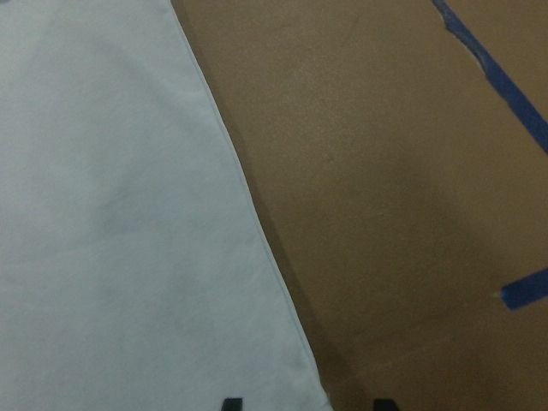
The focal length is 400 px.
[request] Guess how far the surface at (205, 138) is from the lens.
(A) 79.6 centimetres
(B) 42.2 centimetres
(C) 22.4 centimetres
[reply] (C)
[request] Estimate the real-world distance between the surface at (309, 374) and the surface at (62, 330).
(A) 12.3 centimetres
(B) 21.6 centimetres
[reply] (A)
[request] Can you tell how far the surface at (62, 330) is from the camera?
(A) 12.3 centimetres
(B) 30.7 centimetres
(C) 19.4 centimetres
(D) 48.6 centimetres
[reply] (C)
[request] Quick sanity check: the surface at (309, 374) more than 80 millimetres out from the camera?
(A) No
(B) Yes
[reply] (B)
